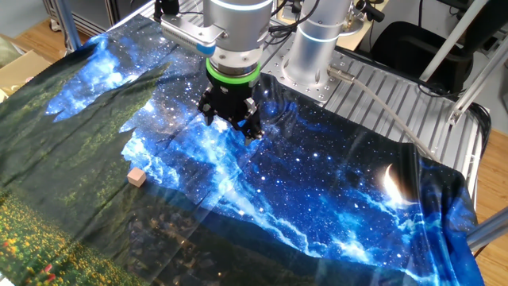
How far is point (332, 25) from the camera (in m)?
0.978
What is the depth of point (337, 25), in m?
0.986
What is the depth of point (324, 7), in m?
0.940
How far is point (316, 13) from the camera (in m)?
0.961
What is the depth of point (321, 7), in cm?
94.3
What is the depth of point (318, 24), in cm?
97.8
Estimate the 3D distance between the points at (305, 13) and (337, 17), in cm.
9.0
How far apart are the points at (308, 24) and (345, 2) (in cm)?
11.3
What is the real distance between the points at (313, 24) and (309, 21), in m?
0.016
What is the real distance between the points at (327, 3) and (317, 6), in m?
0.027
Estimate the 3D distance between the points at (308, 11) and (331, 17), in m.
0.066
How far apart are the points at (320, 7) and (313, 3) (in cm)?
2.4
